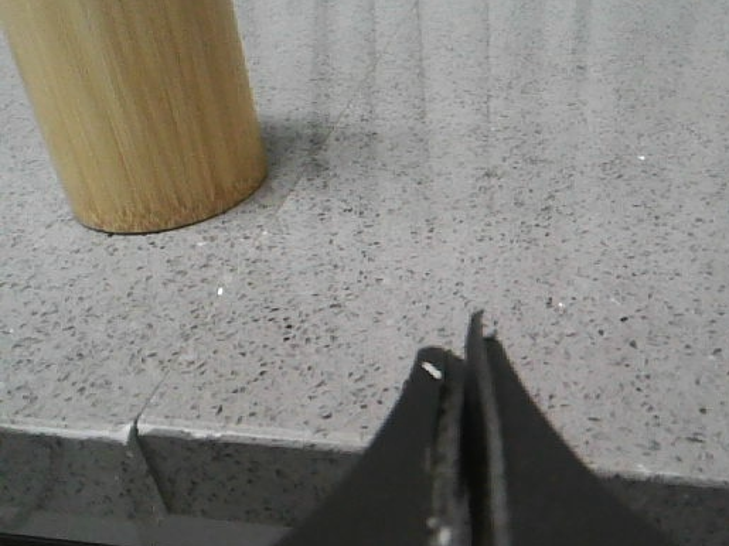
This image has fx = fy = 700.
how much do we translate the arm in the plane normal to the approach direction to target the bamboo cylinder Left: 11.2 centimetres, up: 5.1 centimetres
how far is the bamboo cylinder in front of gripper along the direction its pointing 13.9 centimetres
